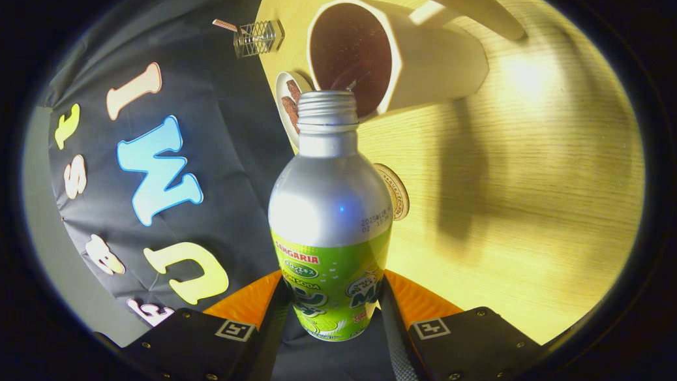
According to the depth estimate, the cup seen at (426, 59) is 0.08 m from the camera.
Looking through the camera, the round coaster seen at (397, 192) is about 0.30 m away.
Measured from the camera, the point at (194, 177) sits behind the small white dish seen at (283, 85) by 0.17 m.
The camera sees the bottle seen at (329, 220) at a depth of 0.08 m.
